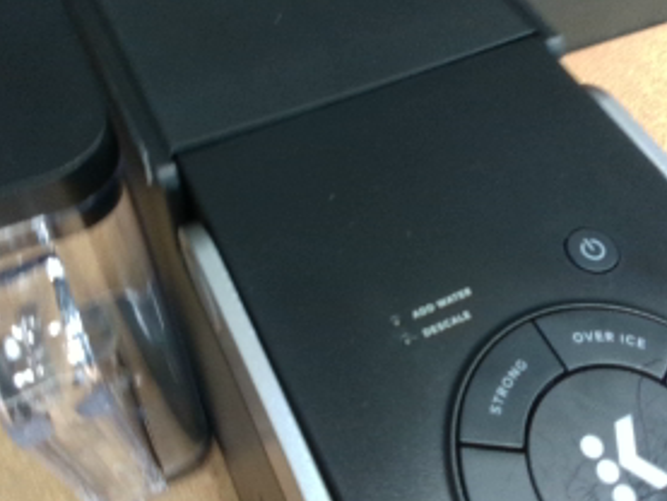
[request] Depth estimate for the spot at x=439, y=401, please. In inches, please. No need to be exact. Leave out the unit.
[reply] 6
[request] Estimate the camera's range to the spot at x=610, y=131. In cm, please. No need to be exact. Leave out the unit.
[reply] 19
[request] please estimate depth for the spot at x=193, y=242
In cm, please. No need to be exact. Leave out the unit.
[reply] 17
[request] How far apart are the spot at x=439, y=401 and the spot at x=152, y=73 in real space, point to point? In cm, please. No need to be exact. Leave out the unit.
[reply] 11
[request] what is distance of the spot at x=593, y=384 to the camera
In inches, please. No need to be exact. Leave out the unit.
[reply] 6
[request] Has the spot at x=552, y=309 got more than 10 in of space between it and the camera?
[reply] nope
